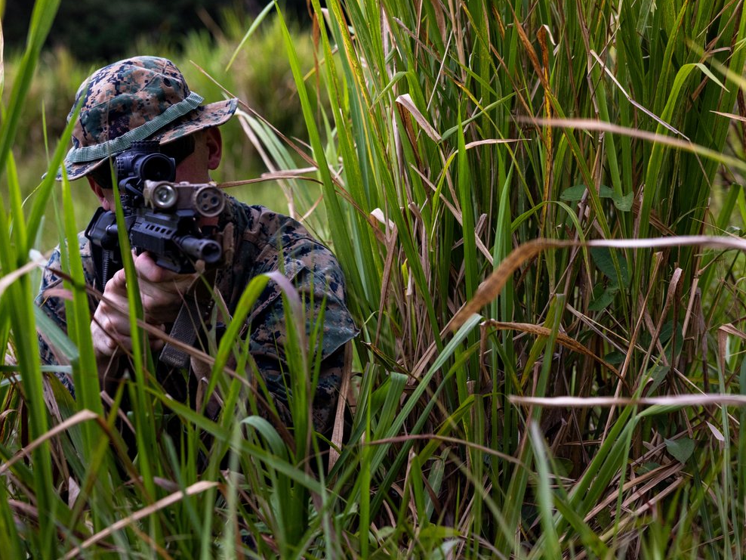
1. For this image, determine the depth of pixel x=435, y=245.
The camera is 205.9cm from pixel x=435, y=245.
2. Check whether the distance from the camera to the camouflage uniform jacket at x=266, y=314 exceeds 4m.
no
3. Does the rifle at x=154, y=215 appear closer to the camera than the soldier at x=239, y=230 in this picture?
yes
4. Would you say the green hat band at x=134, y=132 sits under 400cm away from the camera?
yes
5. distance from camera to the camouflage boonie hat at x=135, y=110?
Maybe 225.4cm.
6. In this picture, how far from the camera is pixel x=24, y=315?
The camera is 163.6cm from pixel x=24, y=315.
